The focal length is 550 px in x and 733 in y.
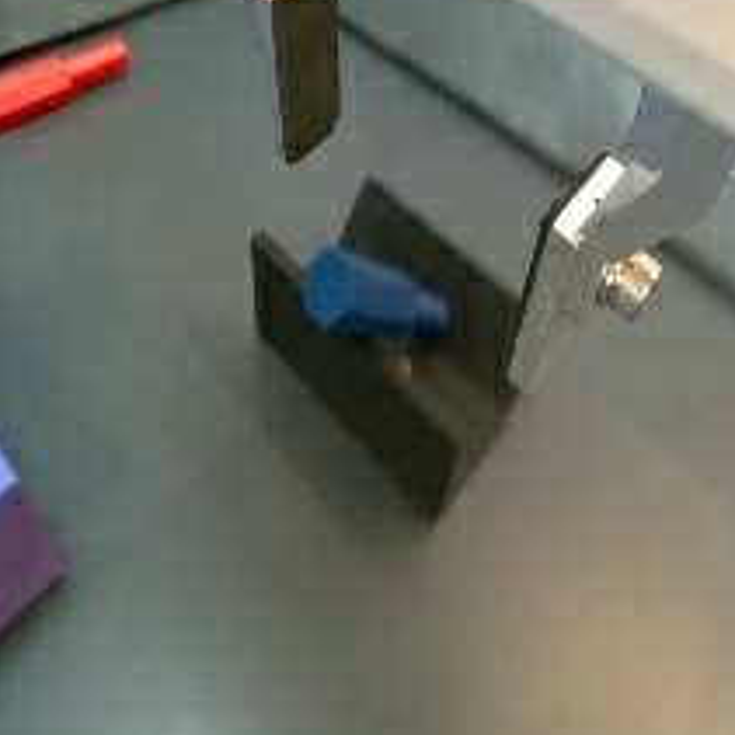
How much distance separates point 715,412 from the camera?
0.293 metres

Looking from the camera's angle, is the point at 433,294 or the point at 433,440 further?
the point at 433,294

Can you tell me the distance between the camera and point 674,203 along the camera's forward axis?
0.289 ft

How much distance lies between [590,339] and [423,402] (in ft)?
0.476

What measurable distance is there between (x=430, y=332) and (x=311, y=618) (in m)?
0.117

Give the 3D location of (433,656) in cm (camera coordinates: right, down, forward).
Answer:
(2.6, 8.5, 21.5)

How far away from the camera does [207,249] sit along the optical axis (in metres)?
0.316

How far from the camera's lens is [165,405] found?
26.0 centimetres

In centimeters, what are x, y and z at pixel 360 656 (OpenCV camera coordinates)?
(-0.3, 8.3, 21.2)

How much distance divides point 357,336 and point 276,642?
0.313 feet

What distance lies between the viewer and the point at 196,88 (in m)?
0.400

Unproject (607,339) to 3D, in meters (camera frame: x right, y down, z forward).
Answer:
(0.139, -0.012, 0.312)

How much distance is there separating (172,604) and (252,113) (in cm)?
27.2

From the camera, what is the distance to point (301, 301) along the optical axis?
0.801 feet

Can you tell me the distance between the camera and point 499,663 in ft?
0.709

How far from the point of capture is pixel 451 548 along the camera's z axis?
0.783ft

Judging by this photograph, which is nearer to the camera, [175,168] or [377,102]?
[175,168]

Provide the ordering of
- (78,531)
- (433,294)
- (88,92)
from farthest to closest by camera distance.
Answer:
1. (88,92)
2. (433,294)
3. (78,531)

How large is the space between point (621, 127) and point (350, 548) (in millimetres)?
293

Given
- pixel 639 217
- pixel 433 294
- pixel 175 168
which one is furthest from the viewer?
pixel 175 168

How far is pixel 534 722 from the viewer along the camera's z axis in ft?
0.678

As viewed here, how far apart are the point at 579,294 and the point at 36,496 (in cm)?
22.6

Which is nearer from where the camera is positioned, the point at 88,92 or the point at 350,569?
the point at 350,569
